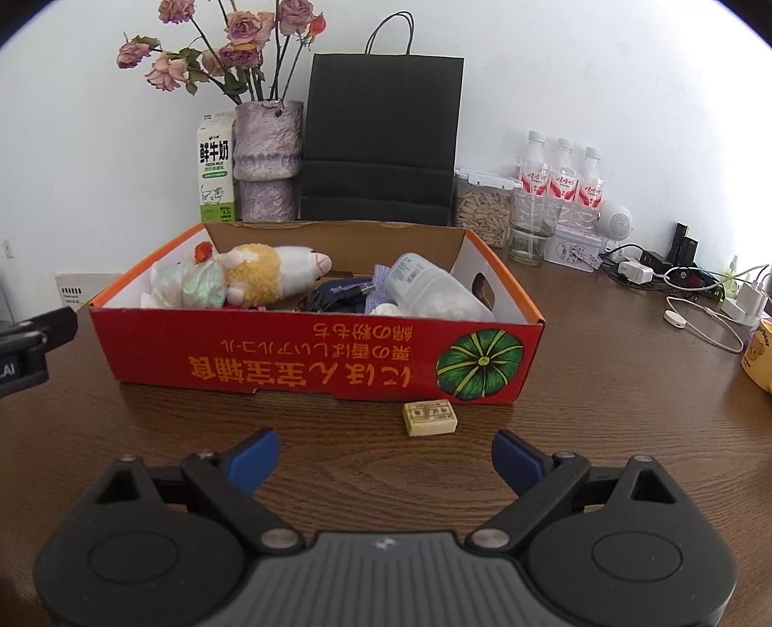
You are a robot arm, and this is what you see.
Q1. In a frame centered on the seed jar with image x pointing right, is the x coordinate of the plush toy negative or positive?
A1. Negative.

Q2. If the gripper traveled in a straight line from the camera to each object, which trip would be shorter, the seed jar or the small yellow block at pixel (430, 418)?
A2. The small yellow block.

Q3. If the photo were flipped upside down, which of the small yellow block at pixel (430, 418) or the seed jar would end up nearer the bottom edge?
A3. The seed jar.

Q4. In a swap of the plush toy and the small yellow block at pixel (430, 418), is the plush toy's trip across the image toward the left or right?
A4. Right.

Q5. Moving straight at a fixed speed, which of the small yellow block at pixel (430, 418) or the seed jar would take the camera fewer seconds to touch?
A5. The small yellow block.

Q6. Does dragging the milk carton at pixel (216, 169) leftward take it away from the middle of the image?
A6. Yes.

